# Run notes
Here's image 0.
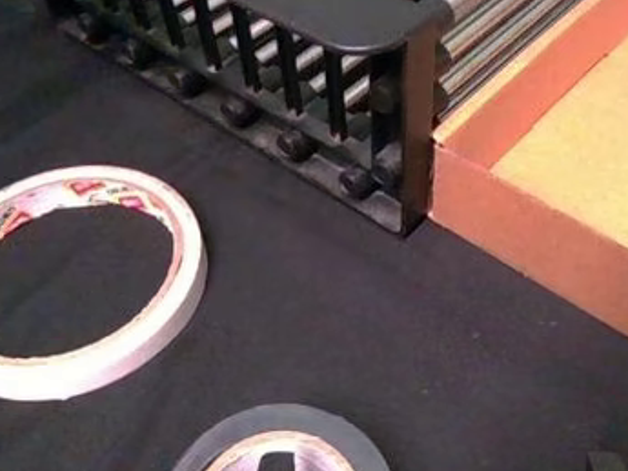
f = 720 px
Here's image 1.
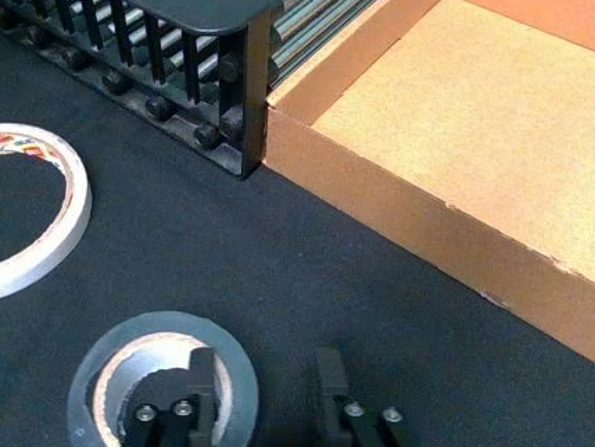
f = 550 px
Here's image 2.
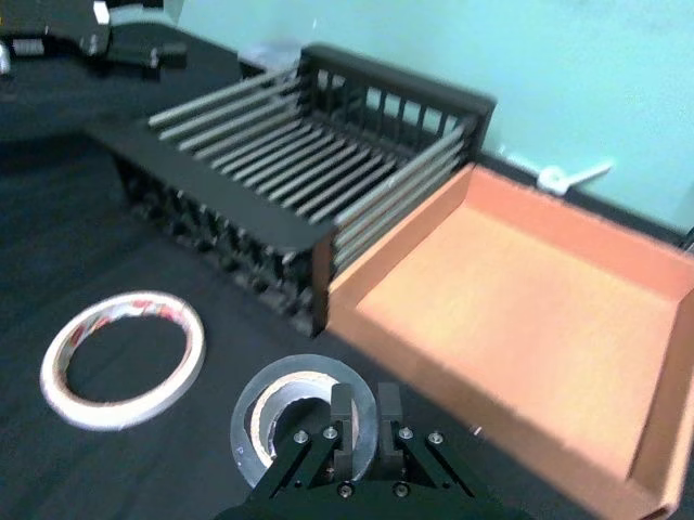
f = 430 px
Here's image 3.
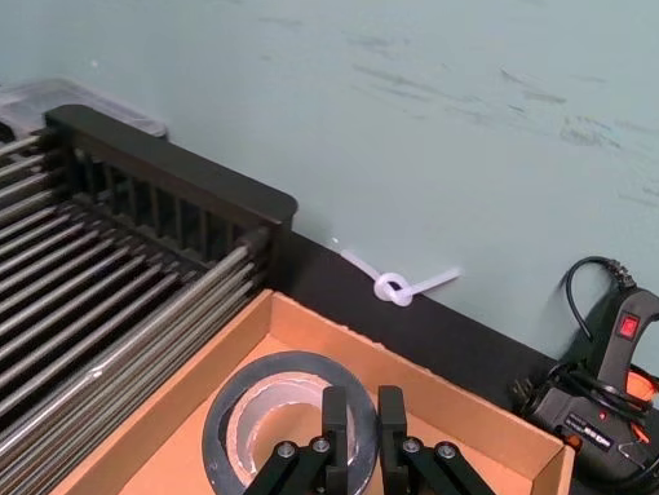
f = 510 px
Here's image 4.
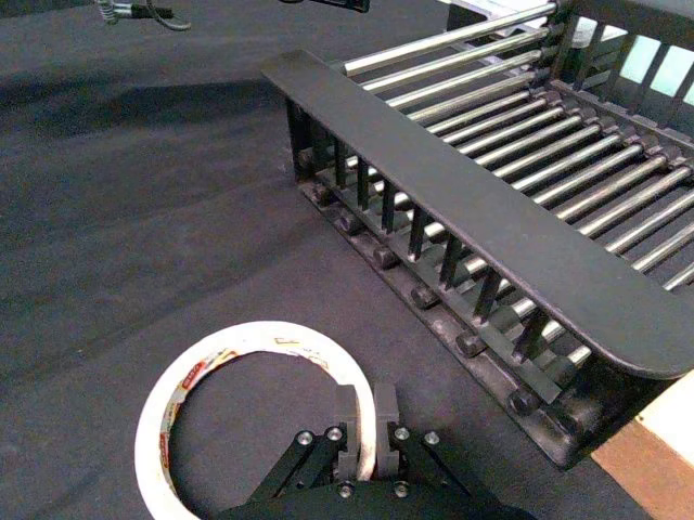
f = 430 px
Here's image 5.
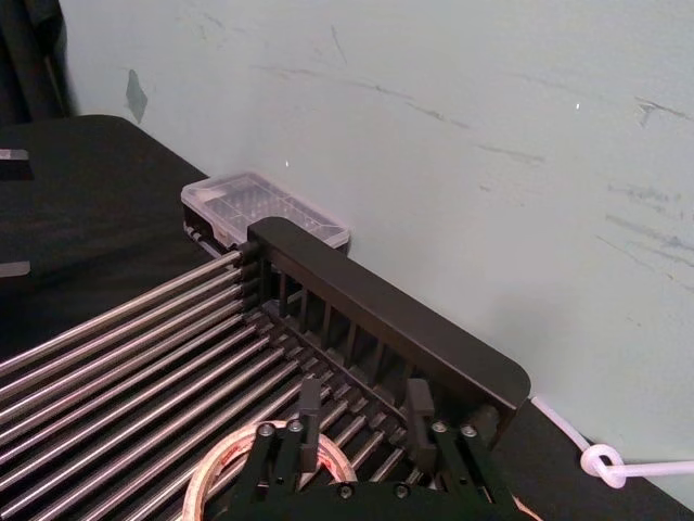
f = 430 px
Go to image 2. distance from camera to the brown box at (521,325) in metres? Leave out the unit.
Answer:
0.306
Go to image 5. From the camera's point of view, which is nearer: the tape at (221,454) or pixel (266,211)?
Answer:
tape at (221,454)
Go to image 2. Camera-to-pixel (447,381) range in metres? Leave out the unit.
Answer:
0.240
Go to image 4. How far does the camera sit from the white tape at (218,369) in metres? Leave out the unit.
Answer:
0.196
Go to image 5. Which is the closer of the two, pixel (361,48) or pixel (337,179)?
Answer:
pixel (361,48)
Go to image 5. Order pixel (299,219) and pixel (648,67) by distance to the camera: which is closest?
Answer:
pixel (648,67)
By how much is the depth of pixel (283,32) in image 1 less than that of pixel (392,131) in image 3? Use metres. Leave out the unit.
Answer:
0.132
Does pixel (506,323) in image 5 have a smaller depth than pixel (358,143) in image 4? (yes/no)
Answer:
no
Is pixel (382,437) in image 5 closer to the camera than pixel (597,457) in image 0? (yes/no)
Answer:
no
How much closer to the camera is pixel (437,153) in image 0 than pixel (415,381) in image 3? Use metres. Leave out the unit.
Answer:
0.069
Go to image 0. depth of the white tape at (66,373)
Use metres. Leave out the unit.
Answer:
0.227
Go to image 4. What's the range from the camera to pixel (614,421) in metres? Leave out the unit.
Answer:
0.132
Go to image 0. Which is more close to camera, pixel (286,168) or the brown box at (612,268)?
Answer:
brown box at (612,268)
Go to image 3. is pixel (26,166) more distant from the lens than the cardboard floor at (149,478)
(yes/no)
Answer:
yes
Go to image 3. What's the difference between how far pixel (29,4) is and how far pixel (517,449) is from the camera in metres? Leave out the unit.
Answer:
0.236
